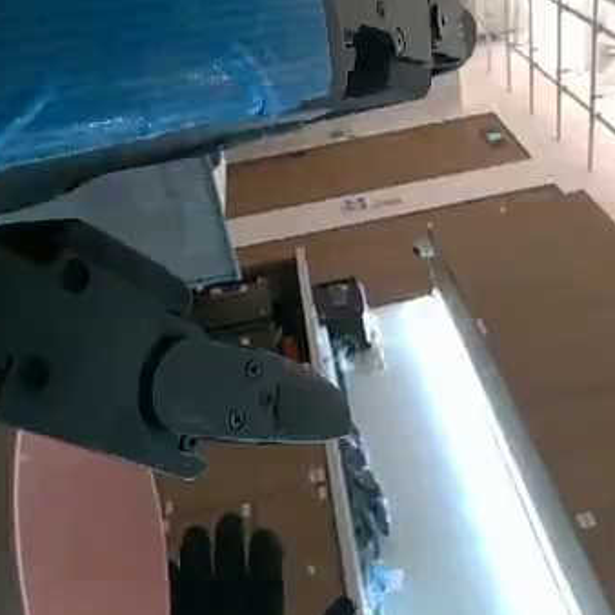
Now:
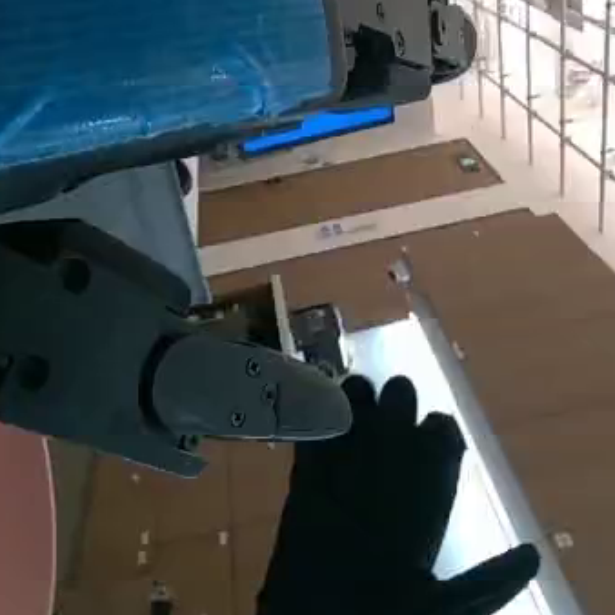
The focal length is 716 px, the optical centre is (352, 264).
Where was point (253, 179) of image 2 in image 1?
[281, 151]
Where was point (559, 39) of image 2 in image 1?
[591, 11]
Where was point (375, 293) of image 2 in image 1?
[400, 268]
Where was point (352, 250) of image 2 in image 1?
[377, 224]
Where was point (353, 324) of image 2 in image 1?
[377, 299]
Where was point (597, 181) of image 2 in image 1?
out of view
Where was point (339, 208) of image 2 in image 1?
[365, 181]
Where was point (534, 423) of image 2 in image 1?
[558, 402]
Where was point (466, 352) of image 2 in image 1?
[489, 328]
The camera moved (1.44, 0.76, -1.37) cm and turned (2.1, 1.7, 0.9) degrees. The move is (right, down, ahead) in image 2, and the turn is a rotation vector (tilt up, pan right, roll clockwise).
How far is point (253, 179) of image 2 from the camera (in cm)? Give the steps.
Same point in image 1: (281, 151)
Lens distortion: small
Corrected for the turn = (281, 151) rotated by (-2.1, -1.7, -0.9) degrees = (258, 179)
Disparity in x = 258 - 253 = 5 px, too small to triangulate
Depth by eye: about 490.9 cm
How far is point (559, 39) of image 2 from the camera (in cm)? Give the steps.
Same point in image 1: (591, 11)
Lens distortion: small
Corrected for the turn = (591, 11) rotated by (-2.1, -1.7, -0.9) degrees = (561, 39)
Disparity in x = 561 - 559 = 2 px, too small to triangulate
Depth by eye: about 441.1 cm
